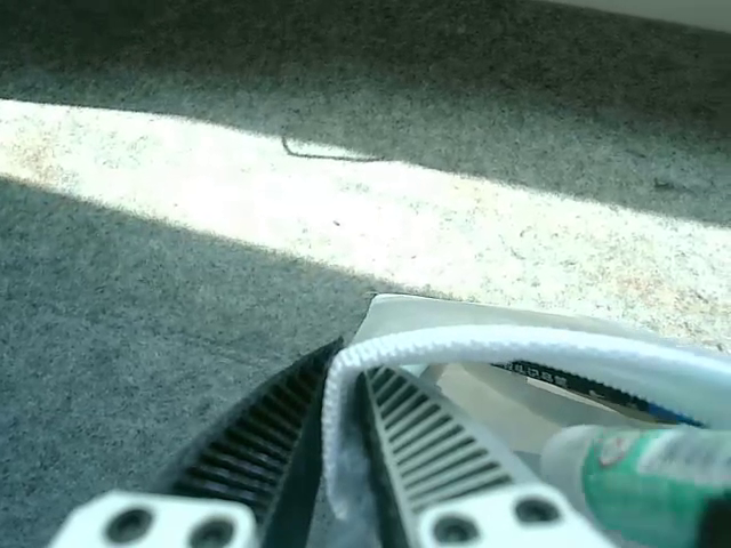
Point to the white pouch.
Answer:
[548,348]

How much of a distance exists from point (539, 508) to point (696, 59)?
380 mm

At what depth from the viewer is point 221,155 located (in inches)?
12.66

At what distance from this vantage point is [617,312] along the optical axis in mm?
294

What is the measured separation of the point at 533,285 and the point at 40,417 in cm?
27.8

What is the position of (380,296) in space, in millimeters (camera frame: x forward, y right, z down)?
(289, 11, 14)

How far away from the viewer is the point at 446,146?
1.067 feet

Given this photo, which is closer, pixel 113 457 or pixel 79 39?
pixel 113 457

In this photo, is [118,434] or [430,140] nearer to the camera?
[118,434]

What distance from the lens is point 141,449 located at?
268mm

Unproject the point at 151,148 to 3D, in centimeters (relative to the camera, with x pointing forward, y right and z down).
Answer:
(32.2, -13.1, -7.6)

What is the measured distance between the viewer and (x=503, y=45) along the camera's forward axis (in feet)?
1.146

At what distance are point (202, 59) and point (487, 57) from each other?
18.9 centimetres

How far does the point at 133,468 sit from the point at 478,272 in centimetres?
21.3

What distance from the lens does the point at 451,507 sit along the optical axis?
7.6 cm

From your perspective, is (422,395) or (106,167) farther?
(106,167)

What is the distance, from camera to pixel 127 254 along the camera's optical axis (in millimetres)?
301

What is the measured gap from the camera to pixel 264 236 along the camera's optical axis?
305 mm
